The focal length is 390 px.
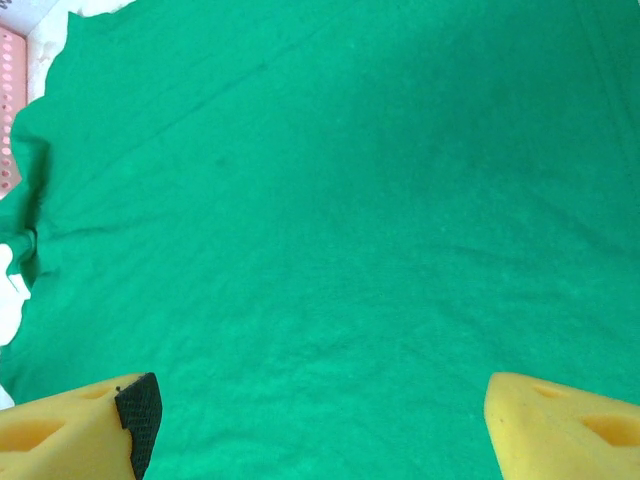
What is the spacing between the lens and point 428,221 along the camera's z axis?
20.7 centimetres

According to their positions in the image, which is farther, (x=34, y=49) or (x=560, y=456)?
(x=34, y=49)

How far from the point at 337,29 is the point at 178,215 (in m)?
0.183

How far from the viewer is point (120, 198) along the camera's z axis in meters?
0.365

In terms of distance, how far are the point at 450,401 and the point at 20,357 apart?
47.6 centimetres

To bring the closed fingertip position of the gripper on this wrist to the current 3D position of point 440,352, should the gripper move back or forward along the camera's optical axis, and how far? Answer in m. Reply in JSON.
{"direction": "forward", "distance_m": 0.103}

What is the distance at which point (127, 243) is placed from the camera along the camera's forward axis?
0.352 m

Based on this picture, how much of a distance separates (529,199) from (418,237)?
0.056 metres

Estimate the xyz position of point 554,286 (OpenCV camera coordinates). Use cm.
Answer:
(10.4, 1.9, 17.3)

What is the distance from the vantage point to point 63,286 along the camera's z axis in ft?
1.335

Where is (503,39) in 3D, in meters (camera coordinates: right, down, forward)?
(0.092, -0.103, 0.195)

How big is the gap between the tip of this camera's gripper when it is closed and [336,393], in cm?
14.1

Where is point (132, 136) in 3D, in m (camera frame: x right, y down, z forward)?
(-0.175, -0.101, 0.365)

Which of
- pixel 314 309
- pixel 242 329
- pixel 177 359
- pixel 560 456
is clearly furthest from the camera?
pixel 177 359

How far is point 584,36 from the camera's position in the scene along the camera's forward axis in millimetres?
176

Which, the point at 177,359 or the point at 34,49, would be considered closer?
the point at 177,359

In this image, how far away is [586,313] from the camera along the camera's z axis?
16.5cm

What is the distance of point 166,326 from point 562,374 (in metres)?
0.269

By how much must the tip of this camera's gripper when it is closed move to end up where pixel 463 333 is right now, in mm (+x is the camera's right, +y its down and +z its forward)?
(69, 8, 99)

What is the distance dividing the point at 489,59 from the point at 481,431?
0.183m

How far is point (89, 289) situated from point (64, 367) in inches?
3.36

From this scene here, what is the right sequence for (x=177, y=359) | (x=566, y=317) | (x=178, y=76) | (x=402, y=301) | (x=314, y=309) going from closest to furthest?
(x=566, y=317) → (x=402, y=301) → (x=314, y=309) → (x=177, y=359) → (x=178, y=76)

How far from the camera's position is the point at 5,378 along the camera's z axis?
448 mm

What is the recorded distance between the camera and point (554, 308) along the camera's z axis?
6.77 inches

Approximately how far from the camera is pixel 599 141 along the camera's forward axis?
169mm

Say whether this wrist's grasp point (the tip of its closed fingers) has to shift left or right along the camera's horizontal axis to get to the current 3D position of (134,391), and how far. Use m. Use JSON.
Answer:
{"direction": "left", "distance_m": 0.040}

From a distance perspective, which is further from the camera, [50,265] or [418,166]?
[50,265]
